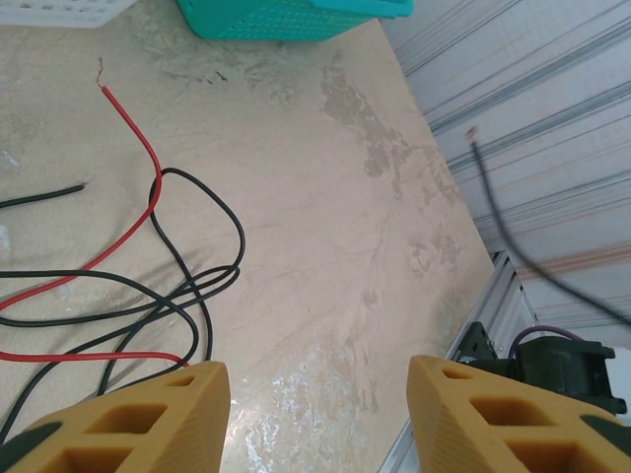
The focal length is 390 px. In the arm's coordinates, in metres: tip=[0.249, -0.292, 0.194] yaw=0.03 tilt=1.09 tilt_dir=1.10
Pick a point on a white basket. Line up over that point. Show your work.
White basket: pixel (64, 14)
Going straight down, the gripper lands at: (99, 393)
Gap right in the picture ≈ -0.077 m
Gap up in the picture ≈ 0.210 m
Picture right, in the arm's axes = (cos(yaw), sin(yaw)) = (cos(0.03), sin(0.03)) = (1.000, 0.030)
Picture up, in the arm's axes = (-sin(yaw), cos(yaw)) = (-0.030, 1.000)
Move = gap right * picture right + gap up * picture up = -0.077 * (1.000, 0.030) + 0.210 * (-0.030, 1.000) = (-0.083, 0.208) m
New position = tip + move = (0.249, -0.292) + (-0.083, 0.208) = (0.166, -0.084) m
Distance to move = sqrt((-0.083)^2 + 0.208^2) = 0.224 m
Lined up to begin with (within 0.02 m)? 0.224 >= 0.02, so no
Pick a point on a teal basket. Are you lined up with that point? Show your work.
Teal basket: pixel (250, 20)
Going straight down, the gripper lands at: (99, 393)
Gap right in the picture ≈ 0.036 m
Gap up in the picture ≈ 0.284 m
Picture right, in the arm's axes = (cos(yaw), sin(yaw)) = (cos(0.03), sin(0.03)) = (1.000, 0.030)
Picture up, in the arm's axes = (-sin(yaw), cos(yaw)) = (-0.030, 1.000)
Move = gap right * picture right + gap up * picture up = 0.036 * (1.000, 0.030) + 0.284 * (-0.030, 1.000) = (0.027, 0.285) m
New position = tip + move = (0.249, -0.292) + (0.027, 0.285) = (0.276, -0.007) m
Distance to move = sqrt(0.027^2 + 0.285^2) = 0.286 m
Lined up (within 0.02 m)? 0.286 >= 0.02, so no
